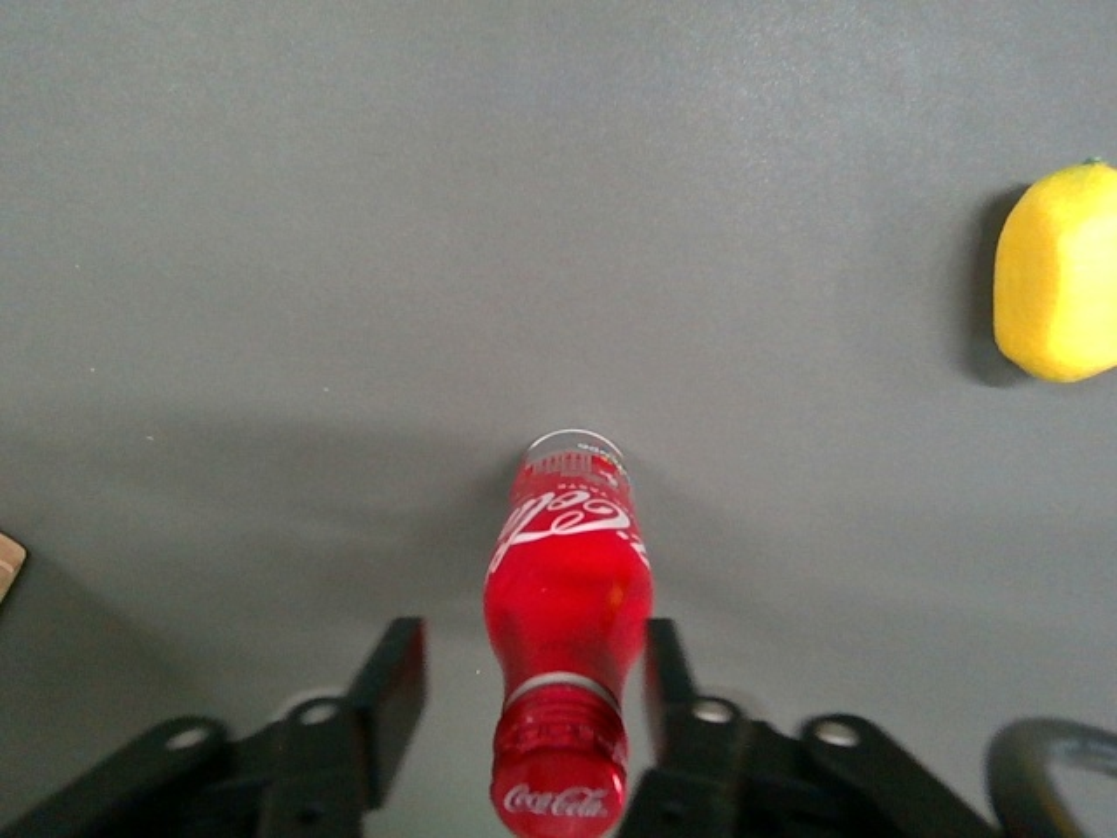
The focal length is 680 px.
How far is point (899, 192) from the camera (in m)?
0.277
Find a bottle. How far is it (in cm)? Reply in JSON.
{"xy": [568, 583], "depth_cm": 17.7}
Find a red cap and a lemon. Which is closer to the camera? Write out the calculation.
Red cap: pixel (561, 746), depth ≈ 12.9 cm
Lemon: pixel (1056, 248), depth ≈ 24.3 cm
Compare the depths: 12.9 < 24.3
Closer: red cap
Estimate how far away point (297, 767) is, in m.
0.089
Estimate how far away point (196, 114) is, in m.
0.273
